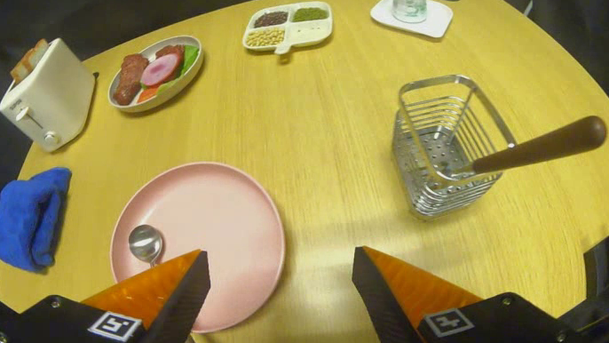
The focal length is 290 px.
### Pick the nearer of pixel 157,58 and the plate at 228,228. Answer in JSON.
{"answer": "plate at 228,228"}

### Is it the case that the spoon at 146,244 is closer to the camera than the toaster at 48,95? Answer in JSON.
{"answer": true}

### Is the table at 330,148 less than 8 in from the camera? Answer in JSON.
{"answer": false}

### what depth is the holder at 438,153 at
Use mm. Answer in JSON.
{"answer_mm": 284}

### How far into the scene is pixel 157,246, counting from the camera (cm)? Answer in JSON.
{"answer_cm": 27.2}

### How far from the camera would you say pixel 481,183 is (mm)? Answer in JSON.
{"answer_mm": 192}

